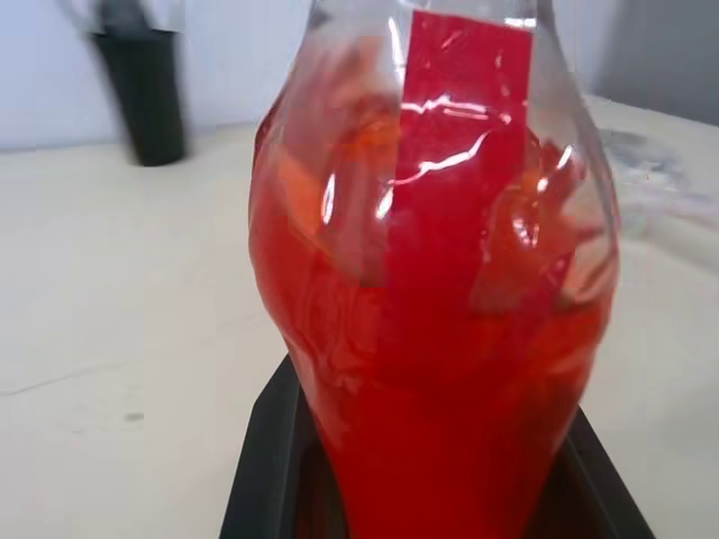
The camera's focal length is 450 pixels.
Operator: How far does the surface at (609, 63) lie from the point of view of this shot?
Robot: It's roughly 82.8 cm from the lens.
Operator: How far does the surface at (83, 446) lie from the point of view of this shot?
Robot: It's roughly 18.1 cm from the lens.
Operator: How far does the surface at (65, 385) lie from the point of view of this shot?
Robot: It's roughly 20.8 cm from the lens.
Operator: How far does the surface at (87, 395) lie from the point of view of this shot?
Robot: It's roughly 20.3 cm from the lens.
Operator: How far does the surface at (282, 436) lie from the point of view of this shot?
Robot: It's roughly 6.2 cm from the lens.
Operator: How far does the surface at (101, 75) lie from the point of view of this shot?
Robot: It's roughly 45.3 cm from the lens.
